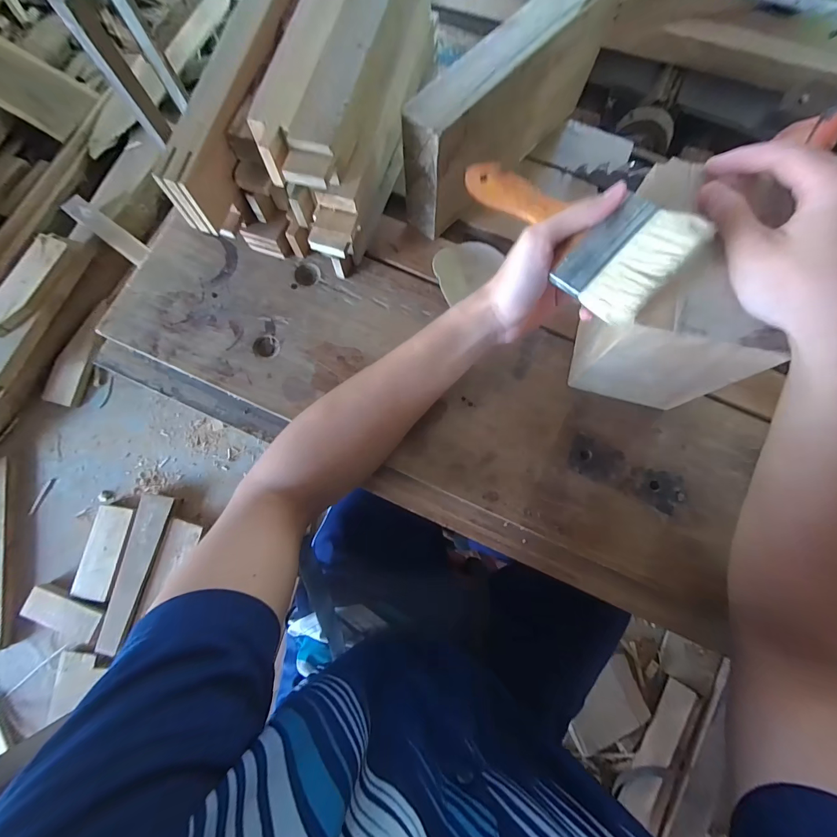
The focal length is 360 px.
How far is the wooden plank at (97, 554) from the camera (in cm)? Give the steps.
Edges: (116, 505), (86, 600)
Physical size parallel to the image plane ≈ 31.8 cm
Size in the image = √((116 − 86)² + (600 − 505)²) = 100 px
Depth = focal length × physical size ÷ size in the image = 360 × 31.8 ÷ 100 = 114.5 cm
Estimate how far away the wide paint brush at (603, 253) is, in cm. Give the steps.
Edges: (465, 172), (700, 252)
Physical size parallel to the image plane ≈ 18.8 cm
Size in the image = √((700 − 465)² + (252 − 172)²) = 248 px
Depth = focal length × physical size ÷ size in the image = 360 × 18.8 ÷ 248 = 27.3 cm
